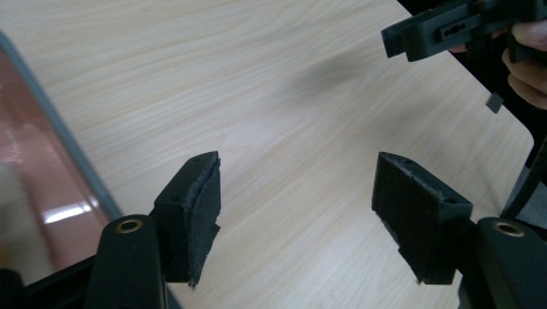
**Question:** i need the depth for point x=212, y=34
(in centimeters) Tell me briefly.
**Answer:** Depth: 30.4 centimeters.

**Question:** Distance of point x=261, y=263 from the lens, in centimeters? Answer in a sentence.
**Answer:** That's 21.7 centimeters.

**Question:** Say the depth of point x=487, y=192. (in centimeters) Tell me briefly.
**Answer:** Roughly 34.1 centimeters.

